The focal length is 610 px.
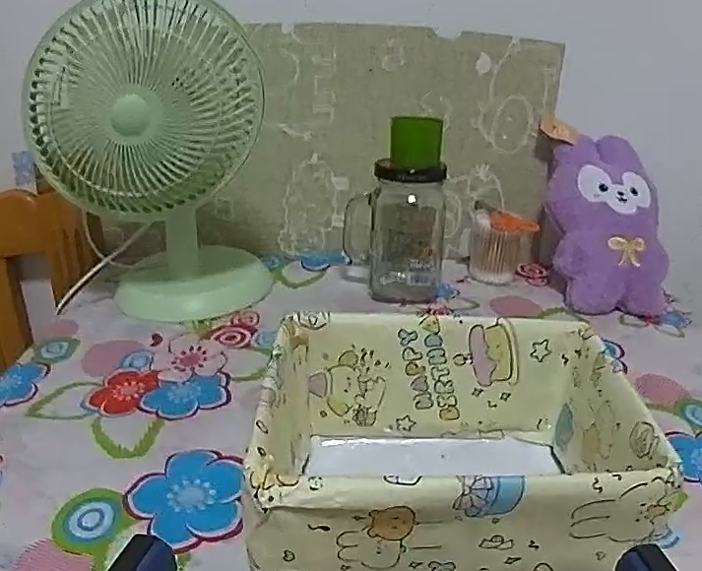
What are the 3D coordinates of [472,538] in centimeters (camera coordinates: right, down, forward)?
(5.2, 10.8, 24.1)

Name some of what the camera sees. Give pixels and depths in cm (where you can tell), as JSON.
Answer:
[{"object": "flower-patterned tablecloth", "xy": [71, 477], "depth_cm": 36.6}, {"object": "purple plush rabbit", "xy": [612, 231], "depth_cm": 60.5}, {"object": "pale yellow cartoon-printed open box", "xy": [465, 477]}]

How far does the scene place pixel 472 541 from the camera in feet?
0.792

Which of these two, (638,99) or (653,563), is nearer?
(653,563)

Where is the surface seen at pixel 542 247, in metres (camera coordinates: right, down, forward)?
(0.238, -0.051, 0.731)

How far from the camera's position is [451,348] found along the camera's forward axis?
14.56 inches

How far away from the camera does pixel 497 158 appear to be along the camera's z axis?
2.323 feet

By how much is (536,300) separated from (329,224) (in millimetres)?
264

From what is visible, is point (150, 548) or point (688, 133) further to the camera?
point (688, 133)

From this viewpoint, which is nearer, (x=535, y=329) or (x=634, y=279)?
(x=535, y=329)

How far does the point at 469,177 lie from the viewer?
718 mm

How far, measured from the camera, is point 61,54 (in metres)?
0.444

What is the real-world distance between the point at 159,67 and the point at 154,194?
0.369 ft

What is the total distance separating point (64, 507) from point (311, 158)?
49.1 cm

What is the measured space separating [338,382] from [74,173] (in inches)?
12.11

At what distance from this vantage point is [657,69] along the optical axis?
0.654 m

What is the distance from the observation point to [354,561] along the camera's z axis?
0.799ft

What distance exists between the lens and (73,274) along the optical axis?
71.6 cm
